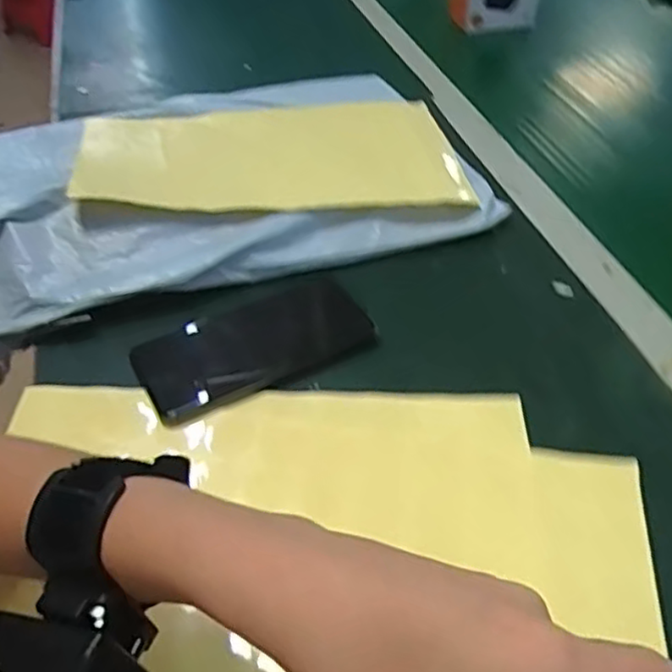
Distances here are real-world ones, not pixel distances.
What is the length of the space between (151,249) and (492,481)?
29.2cm

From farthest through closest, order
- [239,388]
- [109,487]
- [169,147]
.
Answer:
[169,147] > [239,388] > [109,487]

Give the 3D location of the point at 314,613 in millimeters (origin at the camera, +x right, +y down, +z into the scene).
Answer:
(-6, 80, 195)

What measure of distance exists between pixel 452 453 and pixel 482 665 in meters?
0.217

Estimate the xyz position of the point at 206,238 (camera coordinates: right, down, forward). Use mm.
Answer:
(-98, -74, 507)

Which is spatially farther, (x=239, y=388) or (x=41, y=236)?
(x=41, y=236)

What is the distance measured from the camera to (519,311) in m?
0.496

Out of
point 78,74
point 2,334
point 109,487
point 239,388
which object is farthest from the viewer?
point 78,74

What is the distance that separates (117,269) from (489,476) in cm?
29.6

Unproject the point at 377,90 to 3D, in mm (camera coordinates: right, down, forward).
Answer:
(43, -258, 707)

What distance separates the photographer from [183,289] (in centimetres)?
49.4

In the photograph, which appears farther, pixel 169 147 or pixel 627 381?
pixel 169 147

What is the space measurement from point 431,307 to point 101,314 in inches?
9.41

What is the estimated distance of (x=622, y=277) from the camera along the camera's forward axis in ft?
1.714

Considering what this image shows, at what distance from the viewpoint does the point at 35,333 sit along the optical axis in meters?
0.473

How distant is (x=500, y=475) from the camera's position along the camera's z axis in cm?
38.9

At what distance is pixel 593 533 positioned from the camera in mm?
362

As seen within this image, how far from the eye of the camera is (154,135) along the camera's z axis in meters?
0.604

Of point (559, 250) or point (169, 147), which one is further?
point (169, 147)

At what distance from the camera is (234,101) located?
0.673 meters

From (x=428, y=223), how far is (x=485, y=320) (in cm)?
10.2

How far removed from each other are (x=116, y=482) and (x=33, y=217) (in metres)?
0.327

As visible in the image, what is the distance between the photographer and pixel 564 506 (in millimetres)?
375
